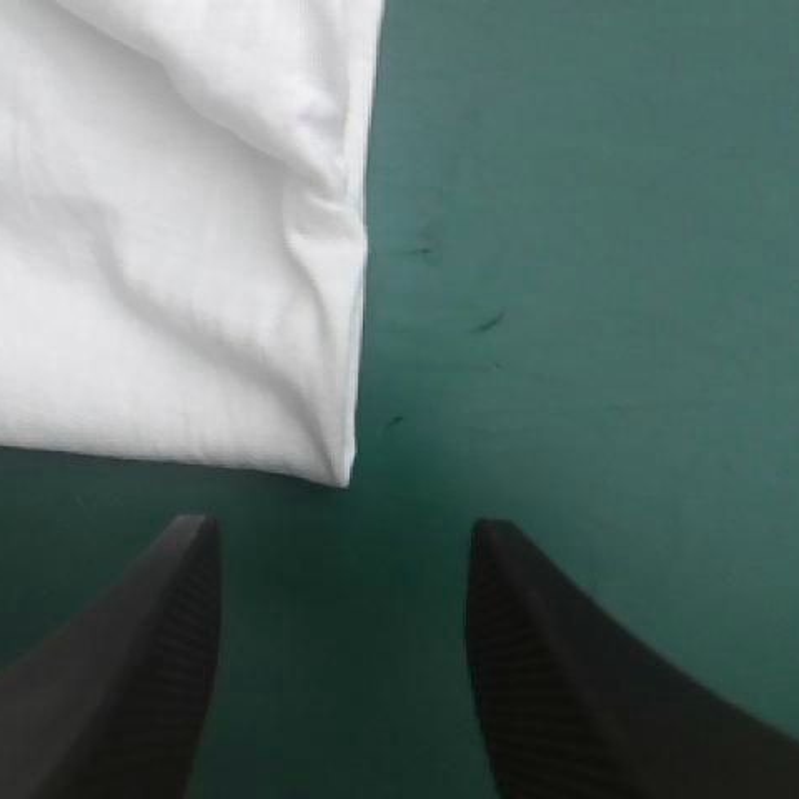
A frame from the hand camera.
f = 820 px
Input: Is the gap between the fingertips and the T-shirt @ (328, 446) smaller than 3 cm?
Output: No
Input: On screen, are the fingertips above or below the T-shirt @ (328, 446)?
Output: Below
